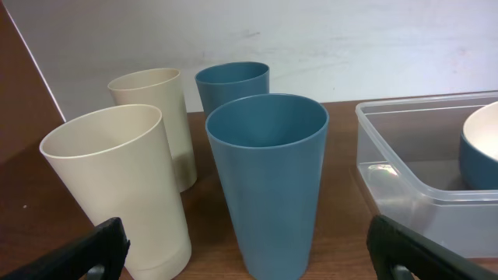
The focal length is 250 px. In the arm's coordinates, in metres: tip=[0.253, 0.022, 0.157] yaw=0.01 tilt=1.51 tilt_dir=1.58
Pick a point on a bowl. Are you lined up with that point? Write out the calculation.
Bowl: pixel (479, 132)
Where the gripper would land if it went straight down: below the picture
Error right in the picture: about 0.272 m
Error up in the picture: about 0.201 m
Picture right, in the arm's axes = (cos(yaw), sin(yaw)) = (cos(0.01), sin(0.01)) = (1.000, 0.010)
Picture up, in the arm's axes = (-sin(yaw), cos(yaw)) = (-0.010, 1.000)
Move = error right * picture right + error up * picture up = 0.272 * (1.000, 0.010) + 0.201 * (-0.010, 1.000) = (0.270, 0.204) m
New position = tip + move = (0.253, 0.022) + (0.270, 0.204) = (0.523, 0.226) m
Length of the move = sqrt(0.270^2 + 0.204^2) = 0.338 m
Lined up (within 0.02 m)? 0.338 >= 0.02, so no
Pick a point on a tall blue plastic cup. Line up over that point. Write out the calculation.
Tall blue plastic cup: pixel (267, 127)
Where the gripper would land if it went straight down: below the picture
Error right in the picture: about 0.013 m
Error up in the picture: about 0.149 m
Picture right, in the arm's axes = (cos(yaw), sin(yaw)) = (cos(0.01), sin(0.01)) = (1.000, 0.010)
Picture up, in the arm's axes = (-sin(yaw), cos(yaw)) = (-0.010, 1.000)
Move = error right * picture right + error up * picture up = 0.013 * (1.000, 0.010) + 0.149 * (-0.010, 1.000) = (0.012, 0.149) m
New position = tip + move = (0.253, 0.022) + (0.012, 0.149) = (0.265, 0.171) m
Length of the move = sqrt(0.012^2 + 0.149^2) = 0.149 m
Lined up to begin with (within 0.02 m)? 0.149 >= 0.02, so no
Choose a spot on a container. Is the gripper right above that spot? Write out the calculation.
Container: pixel (408, 127)
Where the gripper would land if it went straight down: below the picture
Error right in the picture: about 0.217 m
Error up in the picture: about 0.250 m
Picture right, in the arm's axes = (cos(yaw), sin(yaw)) = (cos(0.01), sin(0.01)) = (1.000, 0.010)
Picture up, in the arm's axes = (-sin(yaw), cos(yaw)) = (-0.010, 1.000)
Move = error right * picture right + error up * picture up = 0.217 * (1.000, 0.010) + 0.250 * (-0.010, 1.000) = (0.214, 0.252) m
New position = tip + move = (0.253, 0.022) + (0.214, 0.252) = (0.467, 0.274) m
Length of the move = sqrt(0.214^2 + 0.252^2) = 0.331 m
Lined up (within 0.02 m)? 0.331 >= 0.02, so no
